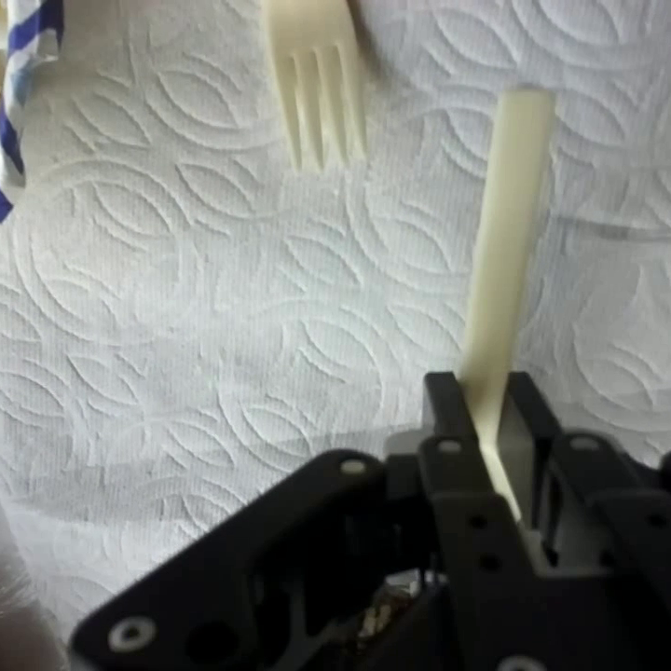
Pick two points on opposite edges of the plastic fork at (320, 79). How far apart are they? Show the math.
Physical span ≈ 2.5 cm
Edges: (274, 89), (363, 70)
Span in the image = √((363 - 274)² + (89 - 70)²) = 91 px
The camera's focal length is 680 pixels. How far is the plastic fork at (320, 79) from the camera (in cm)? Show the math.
Distance from the camera = focal length × physical span / span in the image = 680 × 2.5 / 91 = 18.7 cm
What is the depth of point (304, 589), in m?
0.107
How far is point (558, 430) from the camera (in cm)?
13.8
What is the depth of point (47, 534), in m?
0.242
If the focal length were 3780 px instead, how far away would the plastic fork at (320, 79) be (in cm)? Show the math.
Distance from the camera = focal length × physical span / span in the image = 3780 × 2.5 / 91 = 103.8 cm
